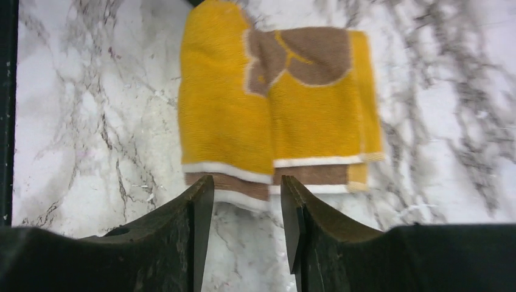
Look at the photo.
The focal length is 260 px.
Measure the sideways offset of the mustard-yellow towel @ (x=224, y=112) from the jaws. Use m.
Left 0.015 m
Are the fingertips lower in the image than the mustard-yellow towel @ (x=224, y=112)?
Yes
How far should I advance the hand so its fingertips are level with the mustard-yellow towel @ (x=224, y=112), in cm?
Roughly 4.5 cm
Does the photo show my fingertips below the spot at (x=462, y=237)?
No
